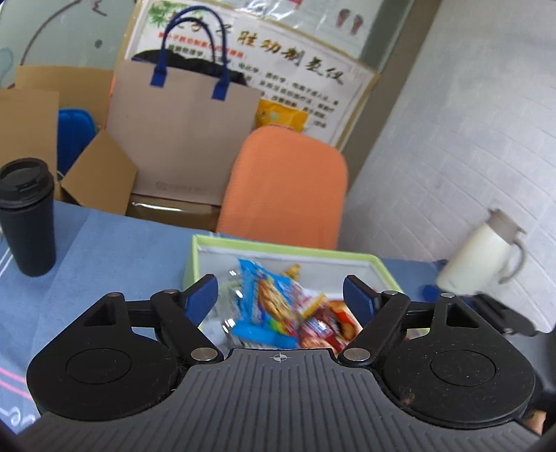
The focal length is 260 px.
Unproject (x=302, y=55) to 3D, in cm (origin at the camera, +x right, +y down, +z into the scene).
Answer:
(6.8, -60.0, 81.5)

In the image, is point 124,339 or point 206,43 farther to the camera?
point 206,43

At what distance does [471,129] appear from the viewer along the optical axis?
0.652 meters

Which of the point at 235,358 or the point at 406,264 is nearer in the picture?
the point at 235,358

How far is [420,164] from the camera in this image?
84.9 cm

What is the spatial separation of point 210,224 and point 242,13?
0.737 meters

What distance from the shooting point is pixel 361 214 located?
3.633 feet

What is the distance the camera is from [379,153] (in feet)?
3.478

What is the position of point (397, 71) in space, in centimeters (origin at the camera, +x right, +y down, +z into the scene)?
(48.5, -63.4, 91.0)

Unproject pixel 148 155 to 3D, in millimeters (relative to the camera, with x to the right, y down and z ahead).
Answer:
(-379, -178, 640)

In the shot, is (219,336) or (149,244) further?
(149,244)

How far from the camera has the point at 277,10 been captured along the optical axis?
27.41 inches

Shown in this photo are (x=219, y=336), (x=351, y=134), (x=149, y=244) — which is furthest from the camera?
(x=351, y=134)

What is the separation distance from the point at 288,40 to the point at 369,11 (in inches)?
14.49

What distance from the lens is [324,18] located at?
73.8cm

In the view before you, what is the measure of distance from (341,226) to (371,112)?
0.548m

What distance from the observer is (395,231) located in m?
0.916

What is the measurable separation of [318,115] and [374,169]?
34.0 centimetres

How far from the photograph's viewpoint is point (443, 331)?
0.065 meters

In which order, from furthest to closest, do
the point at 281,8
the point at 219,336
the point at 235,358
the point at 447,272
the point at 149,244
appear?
the point at 281,8, the point at 447,272, the point at 149,244, the point at 219,336, the point at 235,358

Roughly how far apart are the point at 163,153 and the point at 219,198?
0.753ft

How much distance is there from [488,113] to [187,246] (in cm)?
91.0

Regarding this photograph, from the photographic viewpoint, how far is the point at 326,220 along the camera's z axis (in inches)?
30.91
